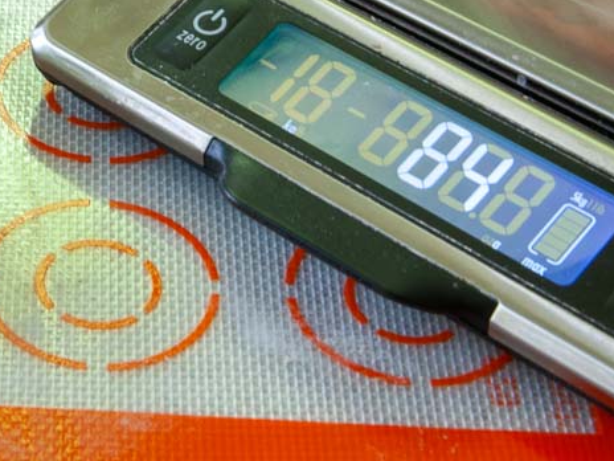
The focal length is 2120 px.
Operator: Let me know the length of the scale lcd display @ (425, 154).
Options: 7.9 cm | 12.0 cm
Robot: 7.9 cm
